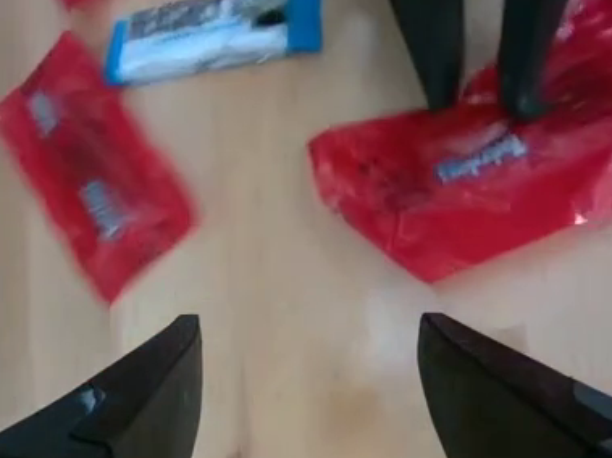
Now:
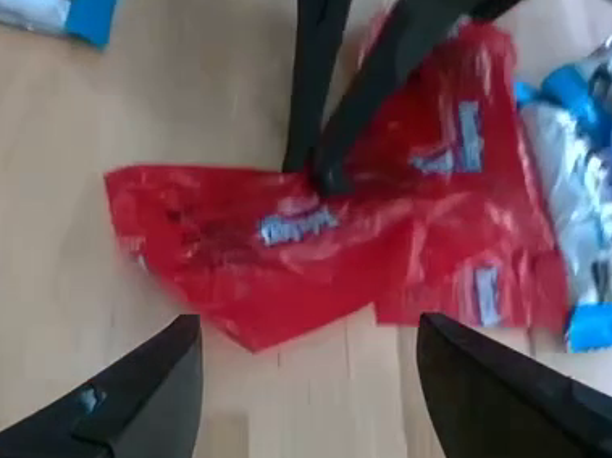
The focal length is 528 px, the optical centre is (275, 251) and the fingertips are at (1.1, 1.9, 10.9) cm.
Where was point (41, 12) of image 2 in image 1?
[268, 43]
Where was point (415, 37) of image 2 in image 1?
out of view
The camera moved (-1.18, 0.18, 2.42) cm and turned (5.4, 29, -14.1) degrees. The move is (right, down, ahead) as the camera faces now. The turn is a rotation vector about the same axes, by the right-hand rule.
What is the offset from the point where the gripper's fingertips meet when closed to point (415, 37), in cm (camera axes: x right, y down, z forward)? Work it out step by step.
In image 1: out of view, so can't triangulate
Depth ≈ 14.6 cm
Right of the camera = (x − centre x) × depth / focal length = (415 − 275) × 14.6 / 528 = 3.9 cm
Down from the camera = (y − centre y) × depth / focal length = (37 − 251) × 14.6 / 528 = -5.9 cm
Offset = (right, down, depth) − fingertips = (3.9, -5.9, 14.6) − (1.1, 1.9, 10.9) = (2.8, -7.8, 3.7) cm
Between the fingers? no
